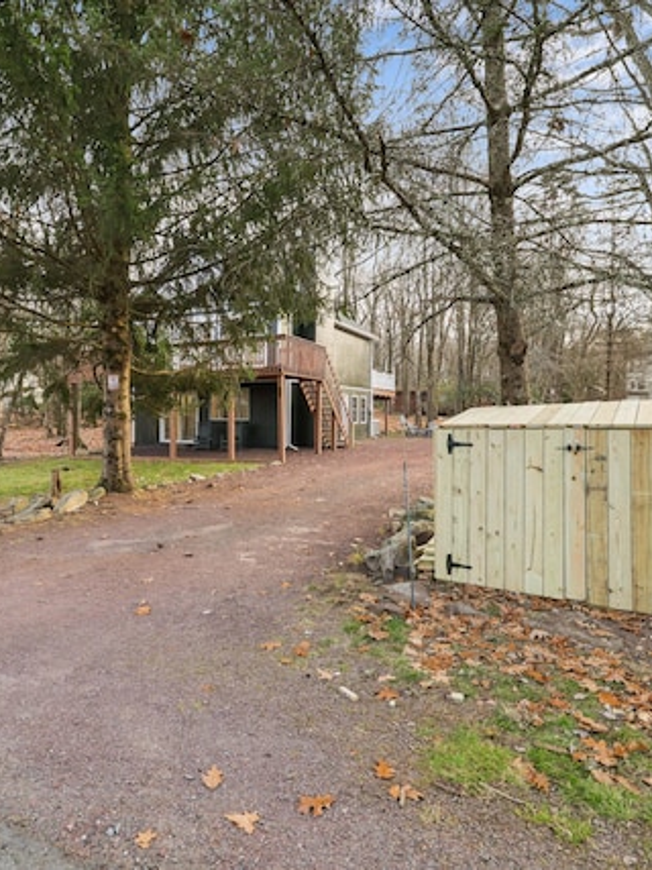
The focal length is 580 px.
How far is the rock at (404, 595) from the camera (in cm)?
493.6
